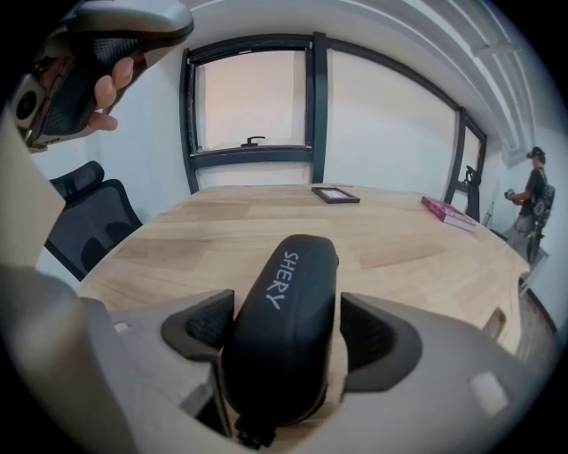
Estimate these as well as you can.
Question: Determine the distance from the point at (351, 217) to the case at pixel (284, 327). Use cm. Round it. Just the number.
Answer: 29

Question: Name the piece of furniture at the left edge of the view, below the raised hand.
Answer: A black mesh office chair

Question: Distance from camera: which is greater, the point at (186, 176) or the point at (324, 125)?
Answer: point at (186, 176)

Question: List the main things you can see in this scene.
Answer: A wooden table, a black case with white lettering, a dark-framed flat object, a reddish box, an office chair, windows, a person in a cap, and a hand holding a gripper device.

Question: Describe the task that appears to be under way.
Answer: A gripper is grasping or holding a black case over a wooden table.

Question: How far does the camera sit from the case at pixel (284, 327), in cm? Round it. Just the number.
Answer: 6

